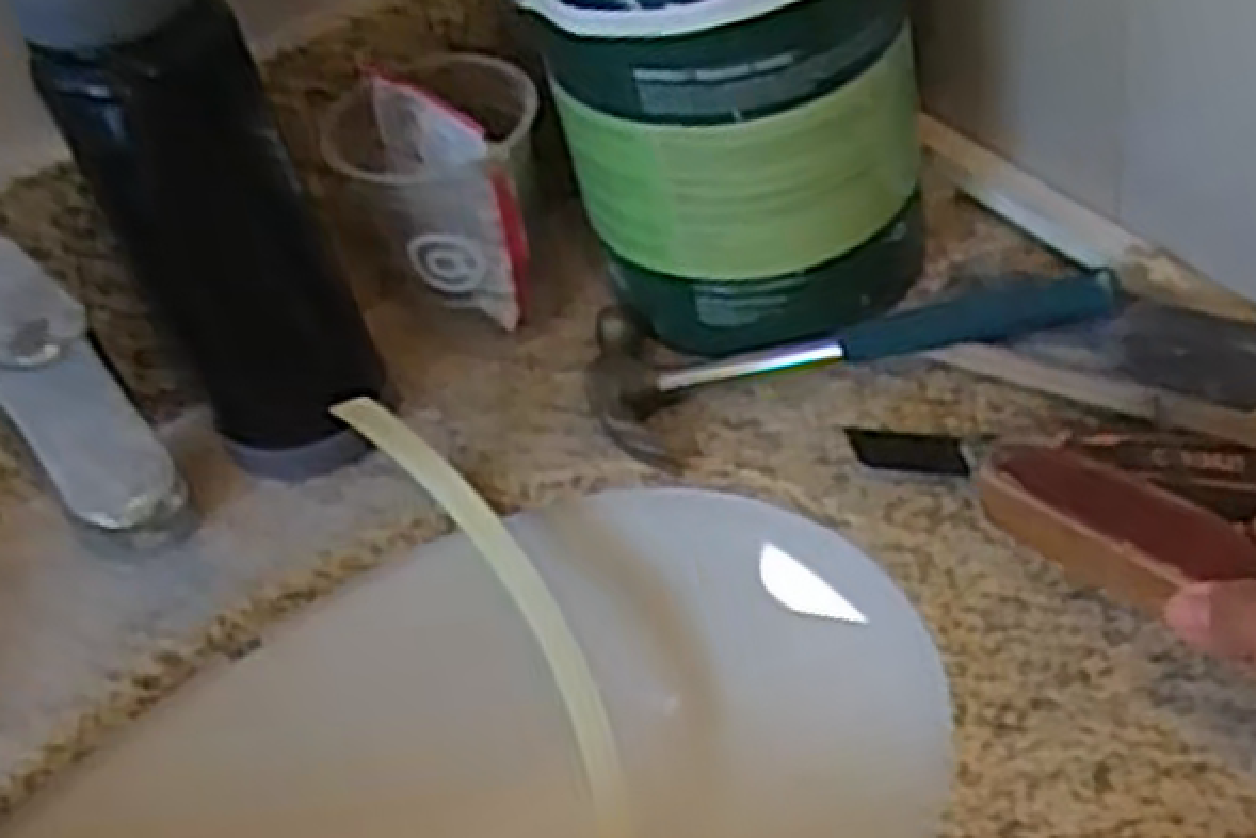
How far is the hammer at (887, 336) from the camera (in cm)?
75.3
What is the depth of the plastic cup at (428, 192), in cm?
76.7
